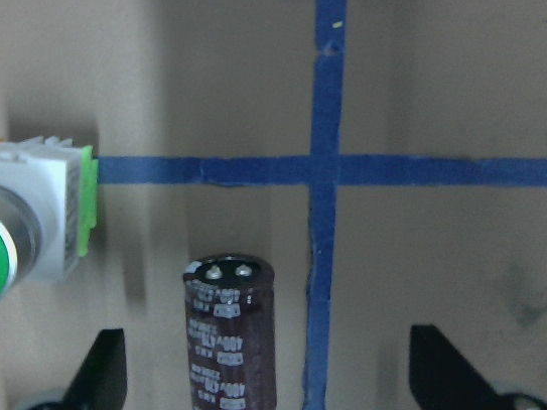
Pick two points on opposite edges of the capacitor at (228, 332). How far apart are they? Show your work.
True size ≈ 2.8 cm
Opposite edges: (186, 333), (273, 331)
Size in pixels = √((273 - 186)² + (333 - 331)²) = 87 px
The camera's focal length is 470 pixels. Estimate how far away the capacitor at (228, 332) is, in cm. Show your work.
Depth = focal length · true size / size in pixels = 470 · 2.8 / 87 = 15.1 cm
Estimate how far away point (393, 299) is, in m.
0.172
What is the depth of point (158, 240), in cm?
16.7
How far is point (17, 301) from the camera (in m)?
0.172
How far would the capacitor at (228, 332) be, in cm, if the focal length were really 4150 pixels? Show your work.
Depth = focal length · true size / size in pixels = 4150 · 2.8 / 87 = 133.6 cm
